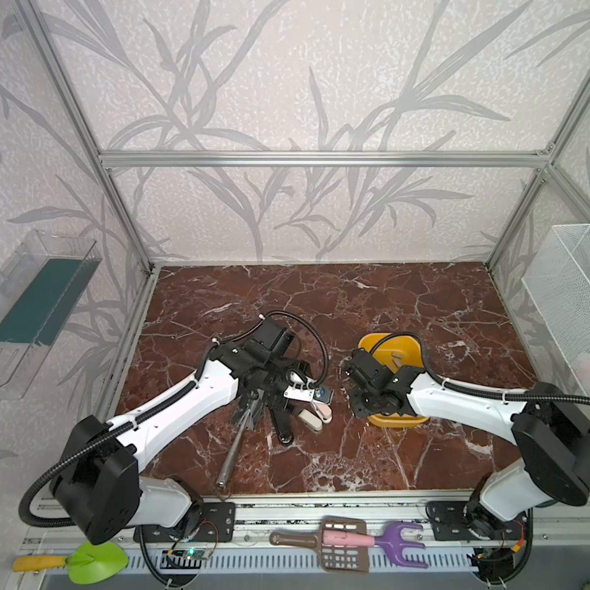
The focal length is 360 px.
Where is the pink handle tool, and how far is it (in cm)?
(328, 537), 70.7 cm
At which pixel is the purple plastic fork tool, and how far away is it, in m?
(395, 543), 0.714 m
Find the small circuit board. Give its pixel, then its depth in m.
(180, 557), 0.741 m
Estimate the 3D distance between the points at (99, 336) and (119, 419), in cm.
65.7
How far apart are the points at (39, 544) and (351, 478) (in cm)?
65.5
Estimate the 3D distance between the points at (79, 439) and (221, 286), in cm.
76.9
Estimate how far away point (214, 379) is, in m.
0.538
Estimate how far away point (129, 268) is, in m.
1.174
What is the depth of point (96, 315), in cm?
99.5
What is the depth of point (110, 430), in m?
0.439
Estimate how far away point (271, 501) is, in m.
0.784
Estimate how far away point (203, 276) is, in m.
1.207
